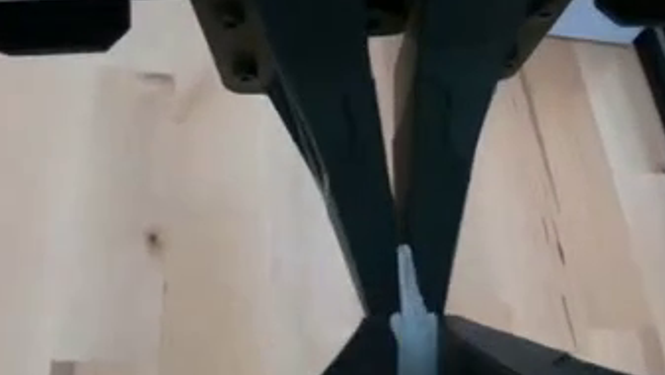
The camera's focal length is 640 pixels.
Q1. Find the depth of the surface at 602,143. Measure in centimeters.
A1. It's roughly 40.3 cm from the lens.

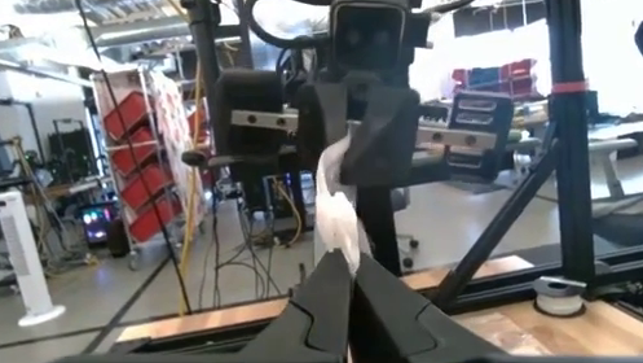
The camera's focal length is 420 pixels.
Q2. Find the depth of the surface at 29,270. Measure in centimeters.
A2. It's roughly 285.8 cm from the lens.

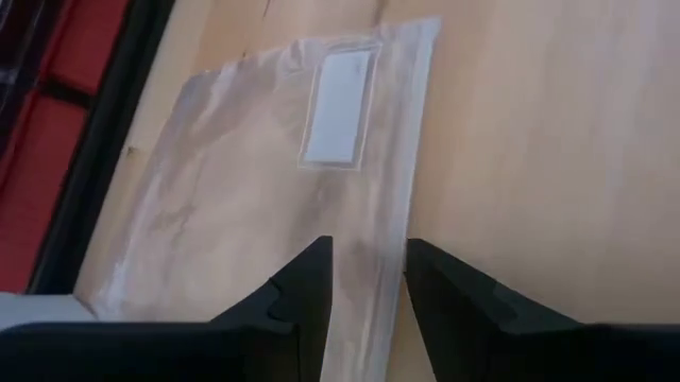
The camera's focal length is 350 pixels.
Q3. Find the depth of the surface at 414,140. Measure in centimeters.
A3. It's roughly 10.8 cm from the lens.

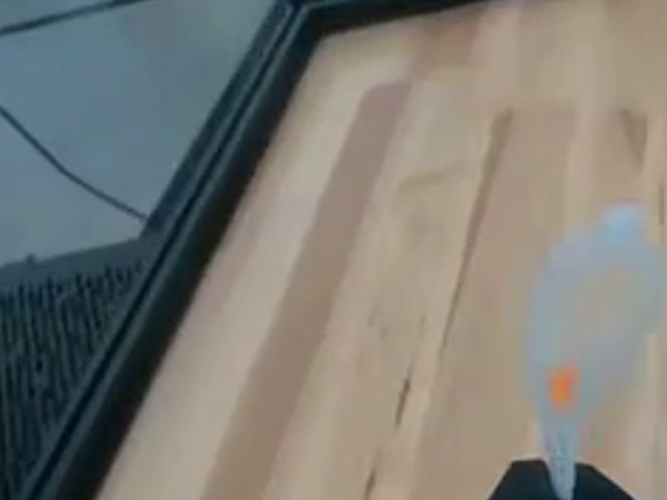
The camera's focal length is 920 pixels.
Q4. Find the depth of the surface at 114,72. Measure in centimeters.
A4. It's roughly 277.1 cm from the lens.

